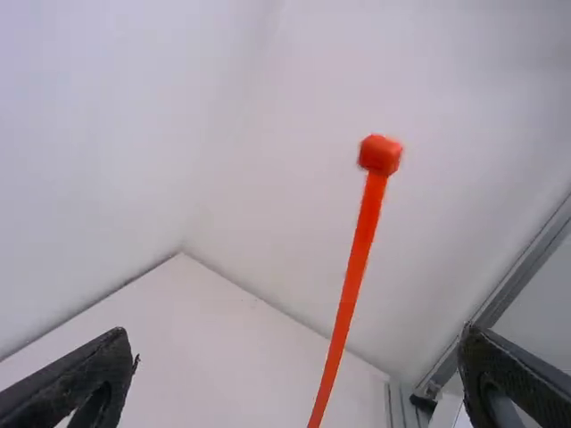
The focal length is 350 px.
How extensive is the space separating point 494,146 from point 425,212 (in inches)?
8.32

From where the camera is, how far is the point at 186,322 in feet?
2.541

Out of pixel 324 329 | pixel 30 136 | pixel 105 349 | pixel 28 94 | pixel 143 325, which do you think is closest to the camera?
pixel 105 349

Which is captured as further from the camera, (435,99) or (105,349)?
(435,99)

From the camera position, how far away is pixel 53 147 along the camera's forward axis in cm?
43.8

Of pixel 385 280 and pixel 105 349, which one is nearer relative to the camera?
pixel 105 349

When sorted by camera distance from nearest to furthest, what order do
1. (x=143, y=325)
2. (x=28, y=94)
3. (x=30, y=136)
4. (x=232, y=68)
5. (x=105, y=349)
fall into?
(x=105, y=349), (x=28, y=94), (x=30, y=136), (x=143, y=325), (x=232, y=68)

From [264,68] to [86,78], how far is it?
0.501m

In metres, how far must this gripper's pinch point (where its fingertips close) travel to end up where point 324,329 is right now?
0.932

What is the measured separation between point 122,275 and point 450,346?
81.3 centimetres

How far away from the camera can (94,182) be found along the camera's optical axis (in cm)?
53.9

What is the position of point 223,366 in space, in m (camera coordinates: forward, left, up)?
(0.711, 0.143, -0.305)

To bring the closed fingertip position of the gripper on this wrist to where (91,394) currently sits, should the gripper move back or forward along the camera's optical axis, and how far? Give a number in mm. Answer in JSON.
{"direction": "back", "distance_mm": 19}

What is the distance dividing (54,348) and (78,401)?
0.634 metres

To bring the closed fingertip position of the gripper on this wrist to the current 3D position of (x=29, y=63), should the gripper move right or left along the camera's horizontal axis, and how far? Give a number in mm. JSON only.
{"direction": "left", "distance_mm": 277}

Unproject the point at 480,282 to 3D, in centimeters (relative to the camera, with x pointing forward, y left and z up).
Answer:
(85.6, -46.3, -16.1)

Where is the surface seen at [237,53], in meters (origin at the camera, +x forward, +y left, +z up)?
(0.757, 0.121, 0.357)

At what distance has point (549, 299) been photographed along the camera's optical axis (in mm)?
803

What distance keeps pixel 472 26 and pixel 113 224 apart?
2.746ft

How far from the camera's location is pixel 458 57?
0.758 metres

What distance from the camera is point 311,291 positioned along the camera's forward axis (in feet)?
3.159

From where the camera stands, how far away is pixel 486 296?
857 mm

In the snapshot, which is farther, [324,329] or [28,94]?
[324,329]

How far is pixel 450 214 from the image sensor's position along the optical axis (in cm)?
83.9

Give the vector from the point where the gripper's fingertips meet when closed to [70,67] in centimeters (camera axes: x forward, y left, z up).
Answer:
(31.2, 26.3, 21.2)

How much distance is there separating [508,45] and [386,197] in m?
0.411

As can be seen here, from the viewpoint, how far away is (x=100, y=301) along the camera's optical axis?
2.362 ft
